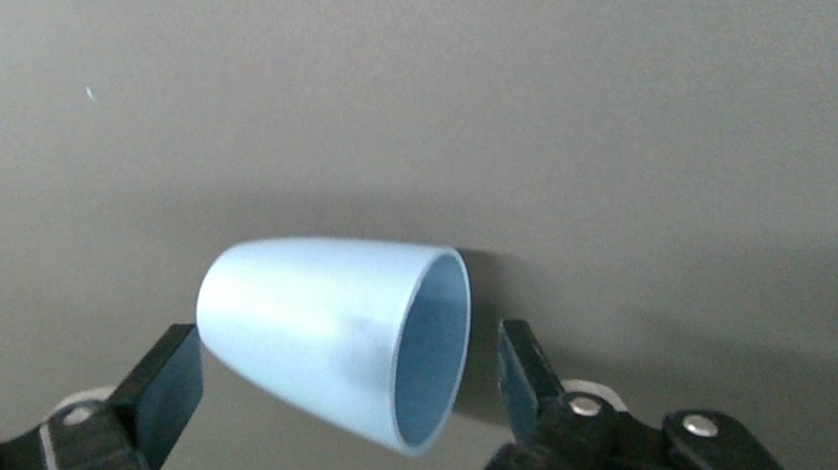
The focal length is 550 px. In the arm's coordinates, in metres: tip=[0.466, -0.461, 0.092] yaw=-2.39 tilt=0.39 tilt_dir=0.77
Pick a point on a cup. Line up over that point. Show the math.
Cup: pixel (351, 328)
Going straight down, the gripper lands at: (389, 324)
Gap right in the picture ≈ -0.015 m
Gap up in the picture ≈ -0.004 m
Picture right, in the arm's axes = (cos(yaw), sin(yaw)) = (cos(-2.39), sin(-2.39)) = (-0.731, -0.683)
Picture up, in the arm's axes = (-sin(yaw), cos(yaw)) = (0.683, -0.731)
Move = gap right × picture right + gap up × picture up = -0.015 × (-0.731, -0.683) + (-0.004) × (0.683, -0.731) = (0.008, 0.013) m
New position = tip + move = (0.466, -0.461) + (0.008, 0.013) = (0.474, -0.448) m
Distance to move = √(0.008² + 0.013²) = 0.015 m
Already lined up (within 0.02 m)? 0.015 < 0.02, so yes
